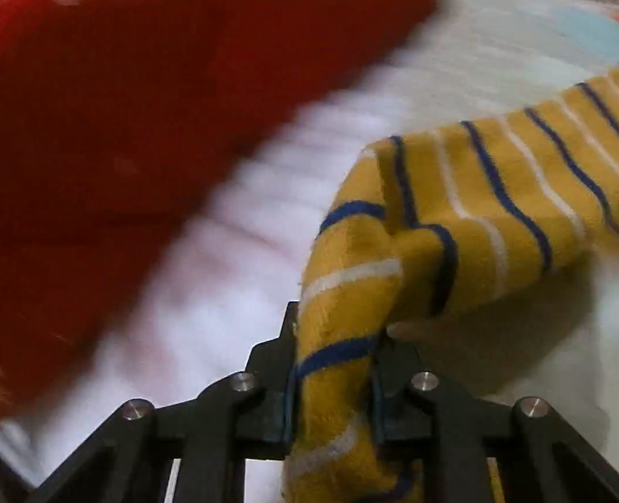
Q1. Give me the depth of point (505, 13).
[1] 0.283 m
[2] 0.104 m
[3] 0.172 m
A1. [1]

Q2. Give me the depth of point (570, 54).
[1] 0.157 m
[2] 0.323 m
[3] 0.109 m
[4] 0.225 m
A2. [4]

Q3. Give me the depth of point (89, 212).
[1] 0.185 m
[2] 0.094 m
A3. [1]

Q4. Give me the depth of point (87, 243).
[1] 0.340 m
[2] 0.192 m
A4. [2]

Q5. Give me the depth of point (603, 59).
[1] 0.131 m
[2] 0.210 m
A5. [2]

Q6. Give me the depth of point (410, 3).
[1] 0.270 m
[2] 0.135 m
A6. [1]

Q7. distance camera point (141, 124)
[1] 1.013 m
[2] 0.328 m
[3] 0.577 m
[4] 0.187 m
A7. [4]

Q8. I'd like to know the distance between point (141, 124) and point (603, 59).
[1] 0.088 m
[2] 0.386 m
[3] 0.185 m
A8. [2]

